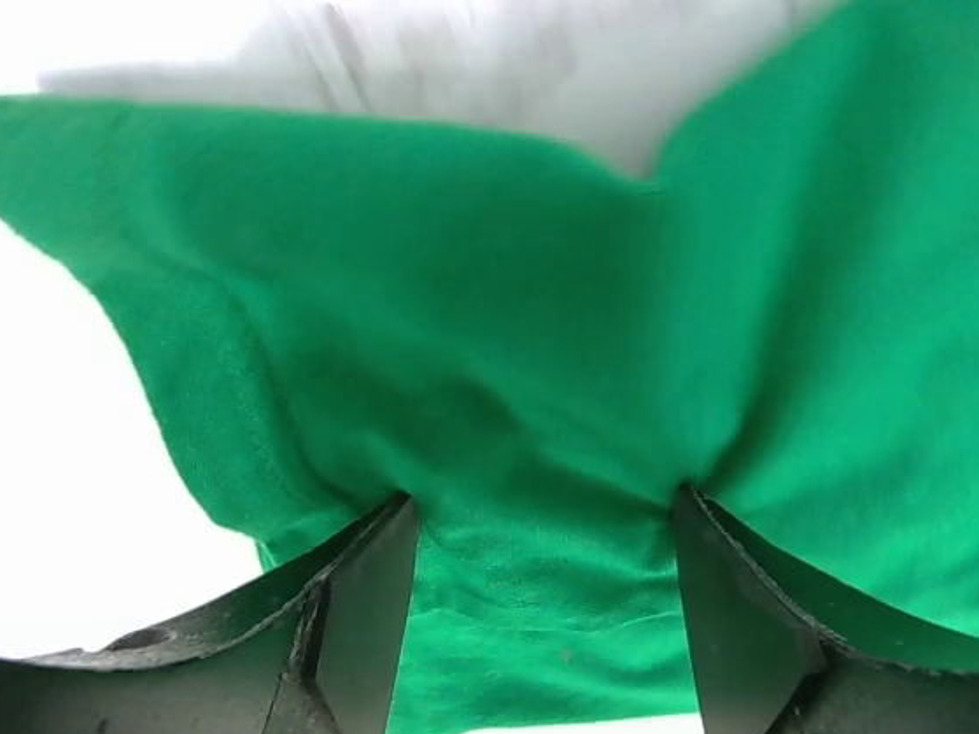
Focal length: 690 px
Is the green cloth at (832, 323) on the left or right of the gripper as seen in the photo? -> Horizontally, the green cloth is offset from the gripper to the right.
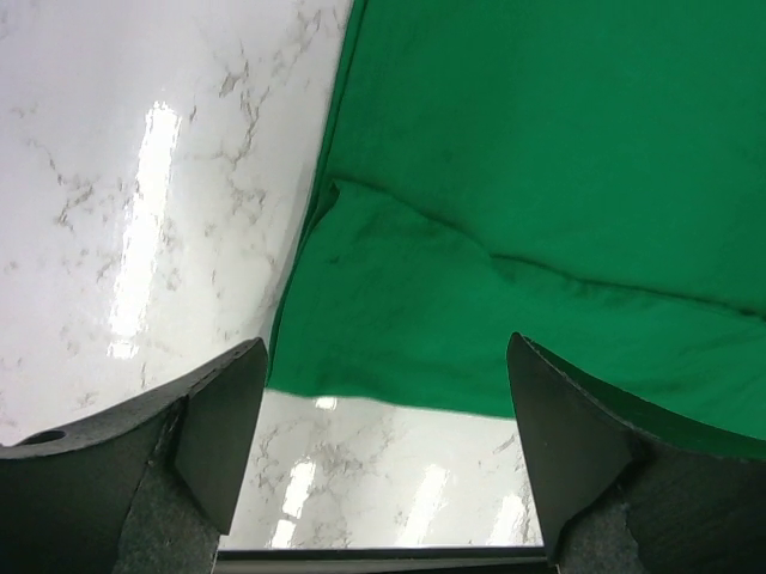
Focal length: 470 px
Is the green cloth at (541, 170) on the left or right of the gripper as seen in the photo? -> Horizontally, the green cloth is offset from the gripper to the right.
